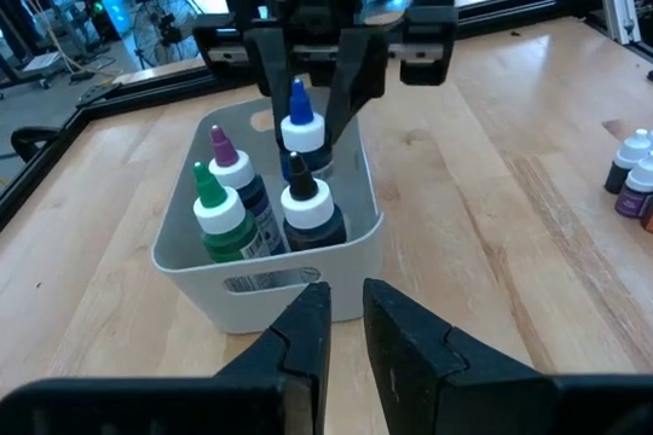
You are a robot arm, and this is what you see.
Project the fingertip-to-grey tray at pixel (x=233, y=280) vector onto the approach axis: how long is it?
10.5 cm

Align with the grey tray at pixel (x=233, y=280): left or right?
left

